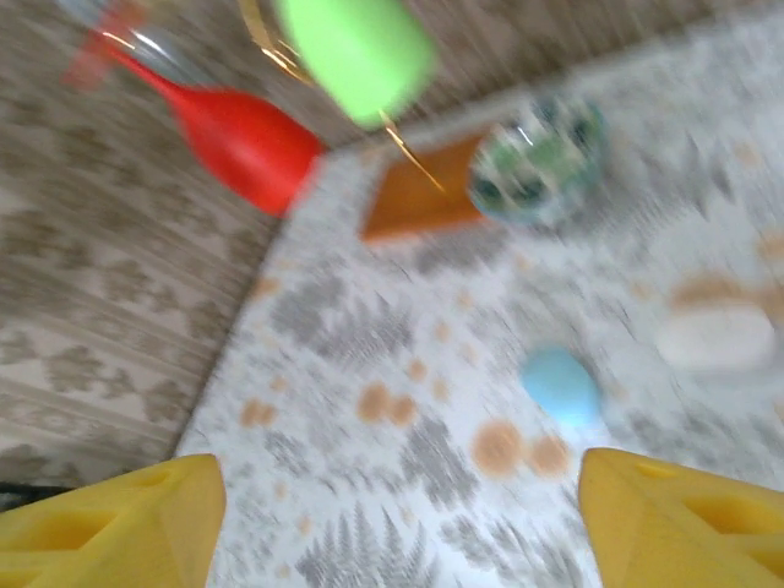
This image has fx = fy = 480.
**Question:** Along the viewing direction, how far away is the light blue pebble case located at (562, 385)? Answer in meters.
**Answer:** 0.319

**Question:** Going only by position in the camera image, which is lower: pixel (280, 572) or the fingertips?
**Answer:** pixel (280, 572)

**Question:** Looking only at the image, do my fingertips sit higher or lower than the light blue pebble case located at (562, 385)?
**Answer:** lower

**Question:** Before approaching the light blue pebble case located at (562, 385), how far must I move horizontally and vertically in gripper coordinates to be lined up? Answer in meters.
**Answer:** right by 0.112 / down by 0.119

